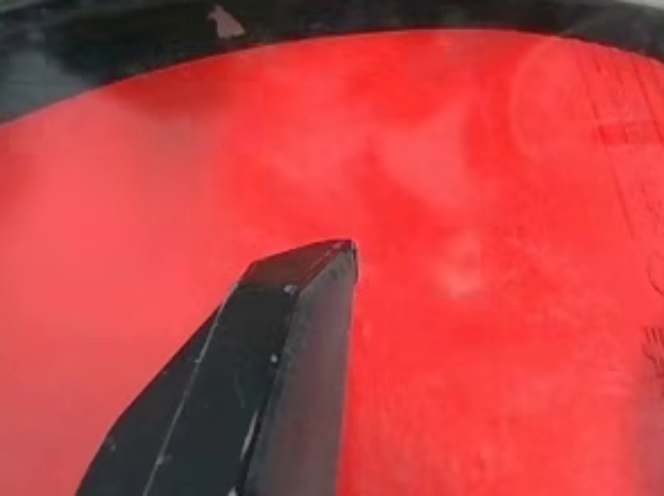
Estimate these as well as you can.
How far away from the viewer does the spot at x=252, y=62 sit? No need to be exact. 14 cm
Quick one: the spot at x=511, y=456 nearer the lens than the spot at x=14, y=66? yes
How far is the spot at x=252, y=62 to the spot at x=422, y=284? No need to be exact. 5 cm
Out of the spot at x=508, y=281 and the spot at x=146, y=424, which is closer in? the spot at x=146, y=424
